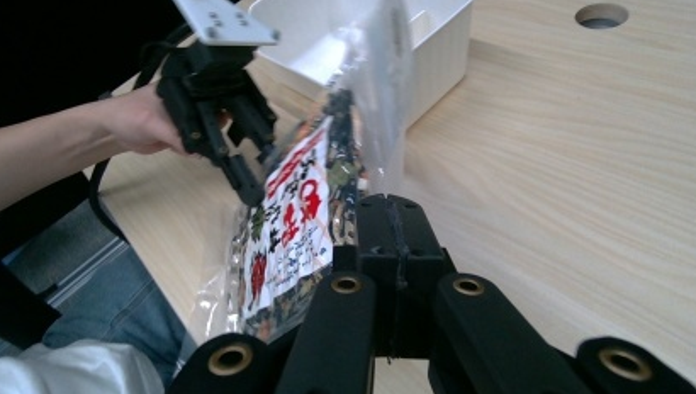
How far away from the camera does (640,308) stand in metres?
0.237

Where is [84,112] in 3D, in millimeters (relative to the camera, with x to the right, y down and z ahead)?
(-238, -76, 329)

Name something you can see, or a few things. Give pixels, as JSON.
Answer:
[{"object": "bag", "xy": [296, 216]}]

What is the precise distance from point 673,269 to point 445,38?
243mm

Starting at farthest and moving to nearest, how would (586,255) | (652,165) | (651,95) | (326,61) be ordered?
(326,61)
(651,95)
(652,165)
(586,255)

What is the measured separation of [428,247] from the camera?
8.4 cm

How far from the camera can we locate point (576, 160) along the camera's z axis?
30.8 cm

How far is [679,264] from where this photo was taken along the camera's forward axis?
0.245 metres

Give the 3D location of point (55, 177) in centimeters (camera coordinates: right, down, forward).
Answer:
(-28.2, -1.9, 35.0)

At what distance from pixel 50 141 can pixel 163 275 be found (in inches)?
6.22

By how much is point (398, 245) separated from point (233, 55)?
24.8cm

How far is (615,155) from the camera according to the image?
0.989 feet

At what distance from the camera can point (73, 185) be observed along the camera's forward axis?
1.286 meters

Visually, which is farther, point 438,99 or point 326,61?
point 326,61

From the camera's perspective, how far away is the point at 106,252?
4.193 feet

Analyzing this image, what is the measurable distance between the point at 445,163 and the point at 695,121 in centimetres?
20.0

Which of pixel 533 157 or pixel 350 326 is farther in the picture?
pixel 533 157

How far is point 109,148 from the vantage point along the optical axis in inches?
13.67
